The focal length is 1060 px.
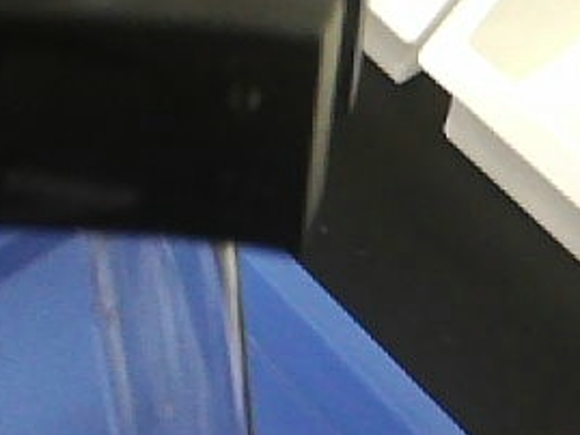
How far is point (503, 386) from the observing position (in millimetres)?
418

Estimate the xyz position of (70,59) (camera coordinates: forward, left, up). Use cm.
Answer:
(9.3, 1.9, 1.4)

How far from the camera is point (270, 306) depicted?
0.389m

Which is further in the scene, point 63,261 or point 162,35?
point 63,261

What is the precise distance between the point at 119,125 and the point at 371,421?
289 mm

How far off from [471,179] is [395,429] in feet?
0.474

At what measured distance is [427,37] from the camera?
0.428 metres

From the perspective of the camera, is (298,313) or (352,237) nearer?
(298,313)

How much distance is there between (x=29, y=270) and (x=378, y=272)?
140mm

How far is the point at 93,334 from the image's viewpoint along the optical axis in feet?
1.332

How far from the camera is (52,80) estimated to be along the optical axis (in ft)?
0.309

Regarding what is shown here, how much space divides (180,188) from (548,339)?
356 millimetres

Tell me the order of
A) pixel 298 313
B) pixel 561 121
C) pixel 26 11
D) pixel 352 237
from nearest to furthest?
pixel 26 11, pixel 298 313, pixel 352 237, pixel 561 121

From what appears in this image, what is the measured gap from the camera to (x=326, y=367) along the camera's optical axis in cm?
37.9

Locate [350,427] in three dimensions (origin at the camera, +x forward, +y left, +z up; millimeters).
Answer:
(376, -21, -75)

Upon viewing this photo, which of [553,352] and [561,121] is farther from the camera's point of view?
[561,121]

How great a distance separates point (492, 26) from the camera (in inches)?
17.08

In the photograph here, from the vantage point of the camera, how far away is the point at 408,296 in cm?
43.4

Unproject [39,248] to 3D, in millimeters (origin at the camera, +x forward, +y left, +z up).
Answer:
(421, 99, -13)

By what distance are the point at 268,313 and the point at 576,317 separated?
0.135m

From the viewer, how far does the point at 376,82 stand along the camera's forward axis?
49.3 centimetres

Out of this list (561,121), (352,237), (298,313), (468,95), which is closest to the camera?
(298,313)

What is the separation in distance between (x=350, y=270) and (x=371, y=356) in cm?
6.4
